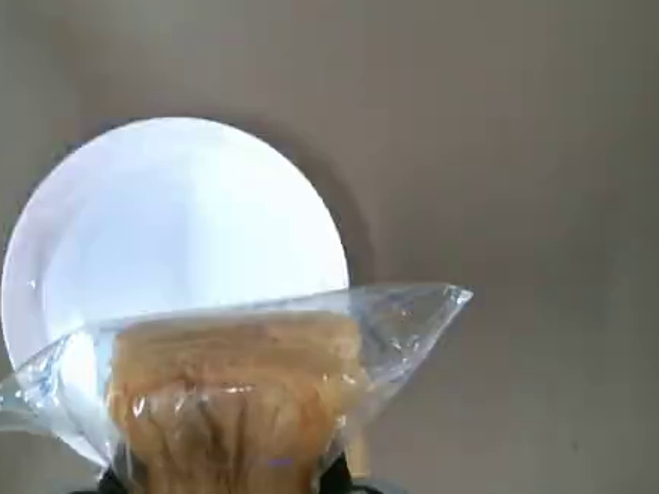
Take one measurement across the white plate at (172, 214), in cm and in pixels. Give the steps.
True size ≈ 17.2 cm
Edges: (5, 262), (313, 186)
Apparent size = √((313 − 5)² + (262 − 186)²) = 317 px
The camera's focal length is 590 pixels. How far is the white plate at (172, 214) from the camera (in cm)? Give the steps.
Depth = focal length × true size ÷ apparent size = 590 × 17.2 ÷ 317 = 32.0 cm
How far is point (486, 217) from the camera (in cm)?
29.8
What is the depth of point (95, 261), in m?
0.32
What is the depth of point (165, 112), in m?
0.33
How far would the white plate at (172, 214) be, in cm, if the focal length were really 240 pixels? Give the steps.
Depth = focal length × true size ÷ apparent size = 240 × 17.2 ÷ 317 = 13.0 cm
